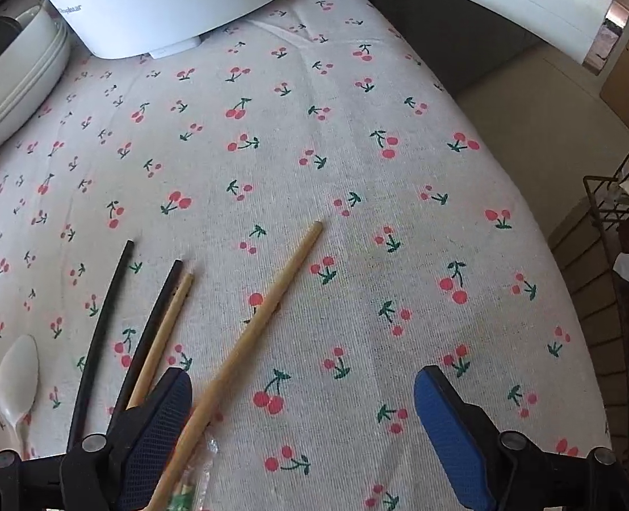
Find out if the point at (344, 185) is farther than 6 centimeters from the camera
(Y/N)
Y

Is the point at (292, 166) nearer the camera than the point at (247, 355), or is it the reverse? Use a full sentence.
Between the point at (292, 166) and the point at (247, 355), the one that comes first in depth is the point at (247, 355).

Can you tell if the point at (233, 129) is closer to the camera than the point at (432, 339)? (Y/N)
N

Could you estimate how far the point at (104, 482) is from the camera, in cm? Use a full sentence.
Looking through the camera, the point at (104, 482) is about 5.6 centimeters away.

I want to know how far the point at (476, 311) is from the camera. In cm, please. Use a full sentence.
The distance from the camera to the point at (476, 311) is 13.0 centimeters.

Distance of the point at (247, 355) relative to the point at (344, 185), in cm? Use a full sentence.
Between the point at (344, 185) and the point at (247, 355), the distance is 8.6 centimeters.

